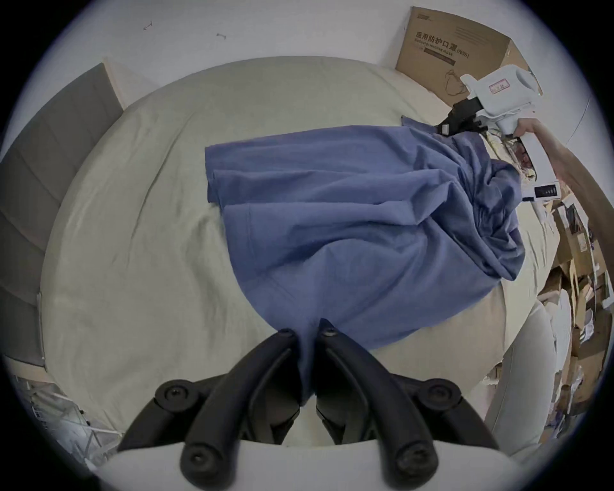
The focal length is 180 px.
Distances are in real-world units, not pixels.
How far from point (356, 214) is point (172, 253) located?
0.591ft

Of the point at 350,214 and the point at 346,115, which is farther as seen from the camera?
the point at 346,115

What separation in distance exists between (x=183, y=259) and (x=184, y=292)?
0.106 feet

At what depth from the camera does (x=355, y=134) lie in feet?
0.68

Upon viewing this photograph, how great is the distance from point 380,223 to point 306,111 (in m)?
0.23

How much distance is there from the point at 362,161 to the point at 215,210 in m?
0.17

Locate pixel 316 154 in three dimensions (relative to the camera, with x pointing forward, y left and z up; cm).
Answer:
(19.4, -1.1, 10.7)

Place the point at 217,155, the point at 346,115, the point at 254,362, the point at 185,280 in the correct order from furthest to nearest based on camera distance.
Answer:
the point at 346,115 > the point at 217,155 > the point at 185,280 > the point at 254,362

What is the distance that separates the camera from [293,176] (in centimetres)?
17.5

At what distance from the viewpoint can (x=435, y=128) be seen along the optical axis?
10.22 inches

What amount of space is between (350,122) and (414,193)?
0.16 m

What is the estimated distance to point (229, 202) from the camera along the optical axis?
0.542 feet

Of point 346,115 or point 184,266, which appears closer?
point 184,266

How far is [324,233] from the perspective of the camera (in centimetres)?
16.2

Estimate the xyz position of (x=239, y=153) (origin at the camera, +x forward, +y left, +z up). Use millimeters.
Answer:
(192, 82, 112)

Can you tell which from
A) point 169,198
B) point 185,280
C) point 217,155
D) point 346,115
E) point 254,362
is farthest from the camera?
point 346,115

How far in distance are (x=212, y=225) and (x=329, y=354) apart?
154 millimetres

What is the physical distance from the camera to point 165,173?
184 millimetres

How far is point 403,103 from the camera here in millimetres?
325

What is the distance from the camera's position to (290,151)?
19.4cm

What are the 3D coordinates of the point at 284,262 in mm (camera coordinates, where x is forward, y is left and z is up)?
(156, 20, -14)

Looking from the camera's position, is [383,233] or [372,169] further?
[372,169]

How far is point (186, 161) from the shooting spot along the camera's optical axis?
0.631 feet
